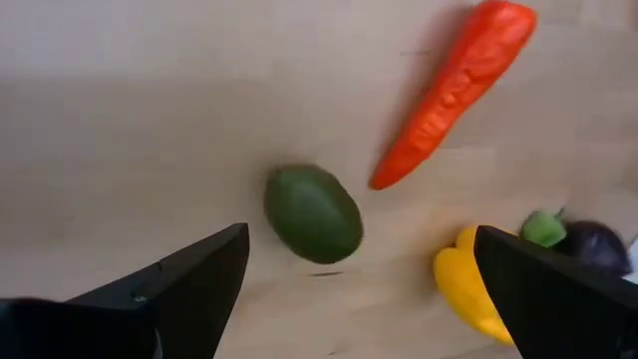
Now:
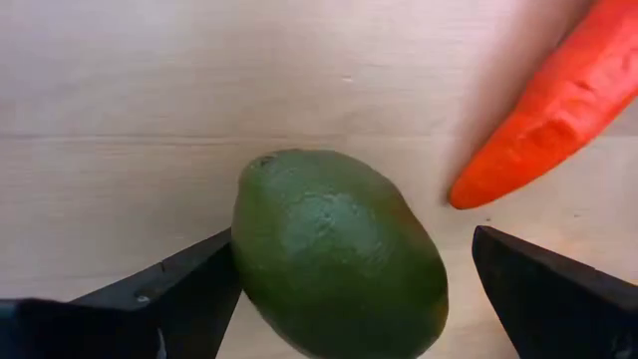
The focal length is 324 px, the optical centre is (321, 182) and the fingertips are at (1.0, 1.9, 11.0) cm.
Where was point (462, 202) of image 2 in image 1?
[376, 186]
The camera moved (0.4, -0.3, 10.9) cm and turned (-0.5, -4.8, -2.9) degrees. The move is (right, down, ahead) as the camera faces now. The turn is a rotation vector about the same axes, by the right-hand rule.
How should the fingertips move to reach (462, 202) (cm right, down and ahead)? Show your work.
Match in image 1: (376, 186)
Lens distortion: small
Without the rotation = (376, 186) rotated by (0.5, 4.8, 2.9) degrees = (404, 187)
Disparity in x = 404 - 462 = -58 px
Pixels from centre = 404 - 321 = 83 px
Depth = (focal length * move right - pixels from centre * move ahead) / disparity = (324 * 0.4 - 83 * 10.9) / (-58) = (129.6 - 904.7) / (-58) = -775.1 / (-58) = 13.4 cm
Right of the camera = (x - centre x) * depth / focal length = (462 - 321) * 13.4 / 324 = 5.8 cm
Down from the camera = (y - centre y) * depth / focal length = (202 - 182) * 13.4 / 324 = 0.8 cm
From the fingertips = (right, down, depth) - fingertips = (5.8, 0.8, 13.4) - (1.0, 1.9, 11.0) = (4.8, -1.1, 2.4) cm
Between the fingers? no
